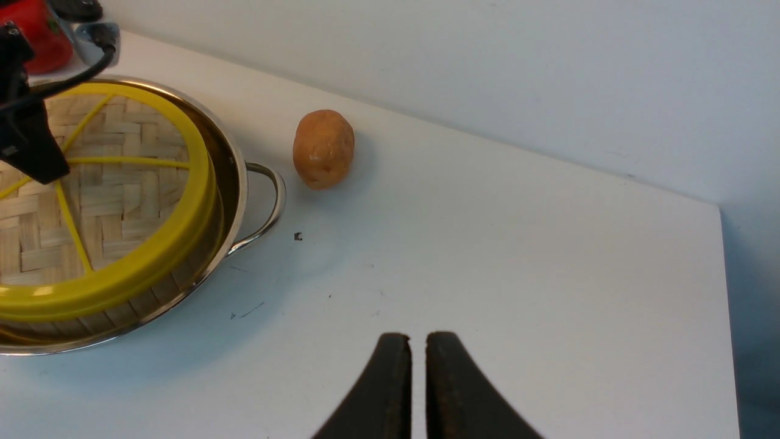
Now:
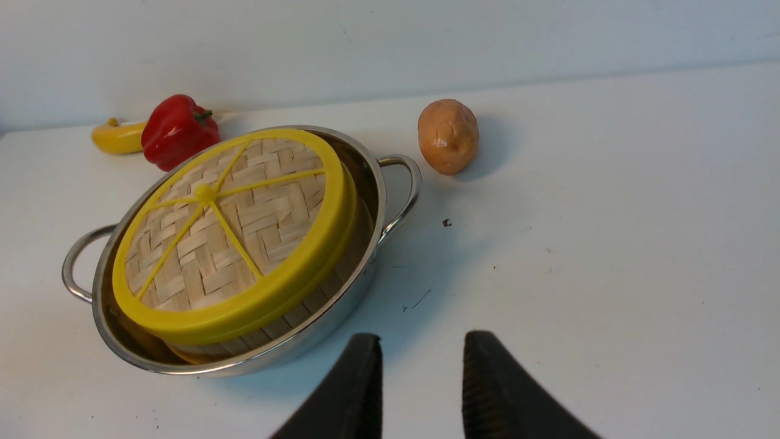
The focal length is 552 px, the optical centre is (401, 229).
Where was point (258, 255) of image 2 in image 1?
[92, 243]
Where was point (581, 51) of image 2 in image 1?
[464, 106]
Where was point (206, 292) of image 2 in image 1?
[22, 269]
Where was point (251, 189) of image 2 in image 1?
[102, 164]
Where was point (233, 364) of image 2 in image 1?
[39, 354]
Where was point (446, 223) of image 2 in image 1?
[297, 236]
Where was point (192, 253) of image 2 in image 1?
[16, 219]
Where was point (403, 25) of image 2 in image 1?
[311, 17]
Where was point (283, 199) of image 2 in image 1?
[135, 187]
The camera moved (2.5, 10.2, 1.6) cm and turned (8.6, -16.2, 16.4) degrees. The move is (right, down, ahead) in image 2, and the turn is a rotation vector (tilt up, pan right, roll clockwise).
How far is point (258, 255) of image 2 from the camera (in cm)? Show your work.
Match in image 1: (92, 243)
Lens distortion: small
Without the rotation = (92, 243) rotated by (-8.6, 16.2, -16.4) degrees = (293, 380)
Shift in y = 380 - 255 = 125 px
Pixels from centre = 380 - 229 = 151 px
Depth = (focal length × move down - pixels from centre × move ahead) / shift = (552 × 10.2 - 151 × 1.6) / 125 = (5630.4 - 241.6) / 125 = 5388.8 / 125 = 43.1 cm
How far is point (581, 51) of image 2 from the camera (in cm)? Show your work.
Match in image 1: (464, 106)
Lens distortion: small
Without the rotation = (464, 106) rotated by (-8.6, 16.2, -16.4) degrees = (598, 149)
Shift in y = 149 - 51 = 98 px
Pixels from centre = 149 - 229 = -80 px
Depth = (focal length × move down - pixels from centre × move ahead) / shift = (552 × 10.2 - (-80) × 1.6) / 98 = (5630.4 - (-128)) / 98 = 5758.4 / 98 = 58.8 cm
